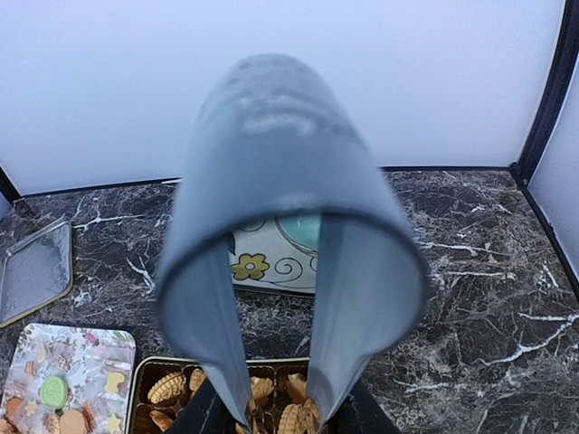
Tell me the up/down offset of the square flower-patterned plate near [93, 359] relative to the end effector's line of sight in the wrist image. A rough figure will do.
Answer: 196 mm down.
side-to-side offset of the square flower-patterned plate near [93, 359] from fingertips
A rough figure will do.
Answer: 227 mm to the left.
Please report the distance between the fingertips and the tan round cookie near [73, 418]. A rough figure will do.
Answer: 323 mm.
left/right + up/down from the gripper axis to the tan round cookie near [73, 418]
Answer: 231 mm to the left, 217 mm down.
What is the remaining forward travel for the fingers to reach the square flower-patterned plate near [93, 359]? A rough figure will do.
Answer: 134 mm.
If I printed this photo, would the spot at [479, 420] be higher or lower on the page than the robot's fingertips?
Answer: Lower.
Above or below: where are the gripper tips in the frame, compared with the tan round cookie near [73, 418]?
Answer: Above.
